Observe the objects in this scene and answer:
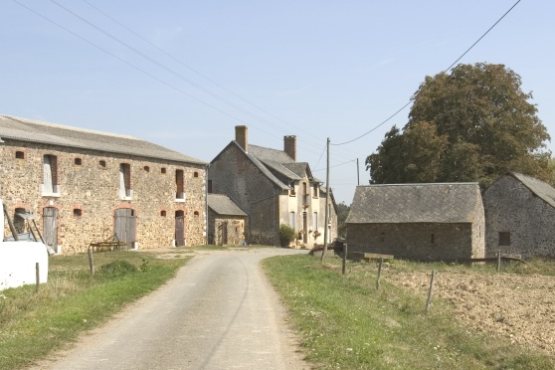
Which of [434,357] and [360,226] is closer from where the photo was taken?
[434,357]

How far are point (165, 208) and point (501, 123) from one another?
2401 centimetres

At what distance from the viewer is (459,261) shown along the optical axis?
37.9 meters

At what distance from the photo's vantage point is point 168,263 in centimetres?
3252

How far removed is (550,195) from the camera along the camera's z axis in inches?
1741

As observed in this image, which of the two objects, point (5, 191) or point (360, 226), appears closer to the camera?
point (5, 191)

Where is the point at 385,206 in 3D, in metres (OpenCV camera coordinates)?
(6.40, 1.27, 41.69)

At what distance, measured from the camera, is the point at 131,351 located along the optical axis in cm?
1212

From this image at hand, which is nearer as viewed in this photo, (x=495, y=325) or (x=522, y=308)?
(x=495, y=325)

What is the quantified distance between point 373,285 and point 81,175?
68.8 feet

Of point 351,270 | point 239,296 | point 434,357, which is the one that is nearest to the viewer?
point 434,357

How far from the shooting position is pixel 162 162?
150 feet

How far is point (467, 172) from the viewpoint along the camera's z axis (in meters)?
48.7

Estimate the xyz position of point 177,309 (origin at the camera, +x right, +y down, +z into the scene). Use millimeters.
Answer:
(-2402, 3008, 17126)

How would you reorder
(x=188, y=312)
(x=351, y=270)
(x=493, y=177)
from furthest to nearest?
1. (x=493, y=177)
2. (x=351, y=270)
3. (x=188, y=312)

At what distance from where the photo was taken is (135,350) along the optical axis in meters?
12.2

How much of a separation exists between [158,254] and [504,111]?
87.4 feet

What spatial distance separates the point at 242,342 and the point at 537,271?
25888 millimetres

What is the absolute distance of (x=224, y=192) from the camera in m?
57.1

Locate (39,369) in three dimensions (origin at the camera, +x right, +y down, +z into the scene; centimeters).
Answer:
(-362, 281, 1091)

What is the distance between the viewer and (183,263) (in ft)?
106

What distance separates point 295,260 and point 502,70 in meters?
25.2

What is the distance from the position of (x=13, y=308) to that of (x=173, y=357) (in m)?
5.99
